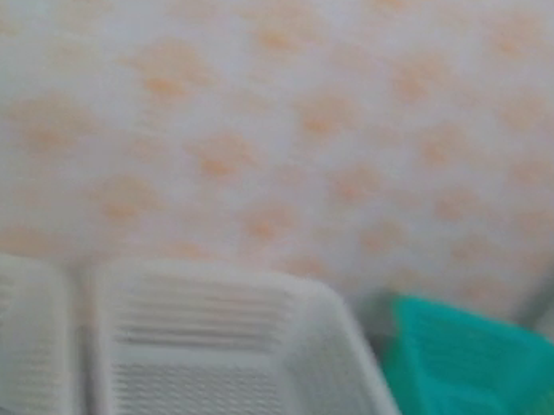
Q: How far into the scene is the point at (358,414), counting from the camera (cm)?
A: I'd say 57.4 centimeters.
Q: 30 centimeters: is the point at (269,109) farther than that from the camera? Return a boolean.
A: true
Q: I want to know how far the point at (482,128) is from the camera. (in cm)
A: 63.2 centimeters from the camera.
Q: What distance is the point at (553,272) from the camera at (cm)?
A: I'd say 85.8 centimeters.
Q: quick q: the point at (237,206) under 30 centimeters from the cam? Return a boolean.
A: false
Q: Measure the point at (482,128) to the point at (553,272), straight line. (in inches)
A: It's about 13.3 inches.
